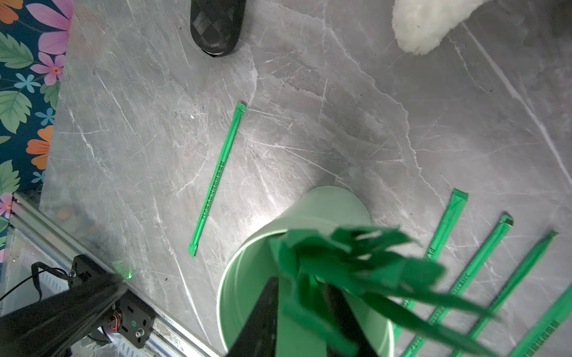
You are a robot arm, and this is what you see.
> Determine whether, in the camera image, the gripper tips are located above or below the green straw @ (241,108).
below
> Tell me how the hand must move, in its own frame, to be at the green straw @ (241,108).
left 7.6 cm; up 4.0 cm; forward 22.2 cm
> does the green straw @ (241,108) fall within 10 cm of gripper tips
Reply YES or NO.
NO
